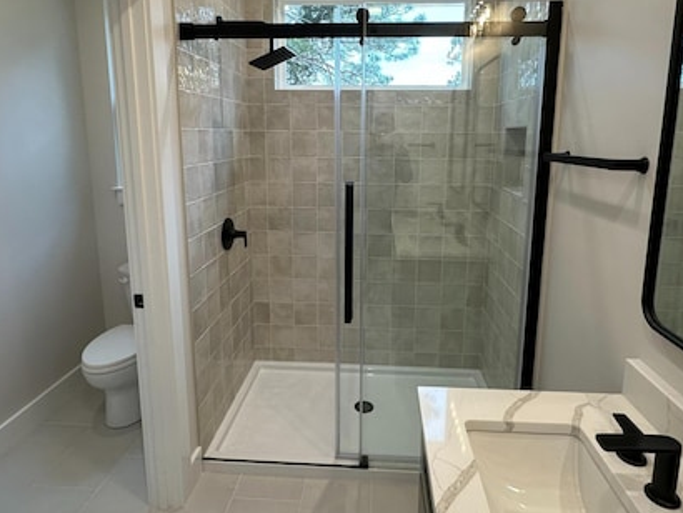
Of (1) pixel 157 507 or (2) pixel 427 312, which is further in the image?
(2) pixel 427 312

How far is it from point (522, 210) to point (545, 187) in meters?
0.20

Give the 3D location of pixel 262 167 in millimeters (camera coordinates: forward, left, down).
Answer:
(2699, 510, -599)

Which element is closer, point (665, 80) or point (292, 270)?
point (665, 80)

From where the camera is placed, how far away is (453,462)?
96 cm

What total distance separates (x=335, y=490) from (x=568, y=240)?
1525mm

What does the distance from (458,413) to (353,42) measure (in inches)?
62.6

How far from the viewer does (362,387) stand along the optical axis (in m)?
2.34

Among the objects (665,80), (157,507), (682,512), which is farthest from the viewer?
(157,507)

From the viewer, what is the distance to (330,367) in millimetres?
3011

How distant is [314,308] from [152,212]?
153 cm

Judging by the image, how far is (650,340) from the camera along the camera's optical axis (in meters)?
1.08

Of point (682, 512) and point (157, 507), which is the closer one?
point (682, 512)

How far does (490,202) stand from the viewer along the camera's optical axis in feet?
7.49

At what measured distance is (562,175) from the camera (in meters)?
1.61

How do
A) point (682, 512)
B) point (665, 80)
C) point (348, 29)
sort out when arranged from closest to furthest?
point (682, 512) < point (665, 80) < point (348, 29)

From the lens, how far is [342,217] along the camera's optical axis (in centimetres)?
209

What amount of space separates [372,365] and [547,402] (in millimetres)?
1369

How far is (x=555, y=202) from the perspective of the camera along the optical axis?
1.69 meters

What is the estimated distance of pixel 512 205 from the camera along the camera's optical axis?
2.04 meters

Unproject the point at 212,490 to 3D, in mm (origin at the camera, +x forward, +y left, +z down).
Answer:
(2089, 584, 1048)

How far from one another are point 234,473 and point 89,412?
1.04m

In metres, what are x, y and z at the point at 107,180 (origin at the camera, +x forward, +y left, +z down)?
(2.78, 1.54, -0.52)
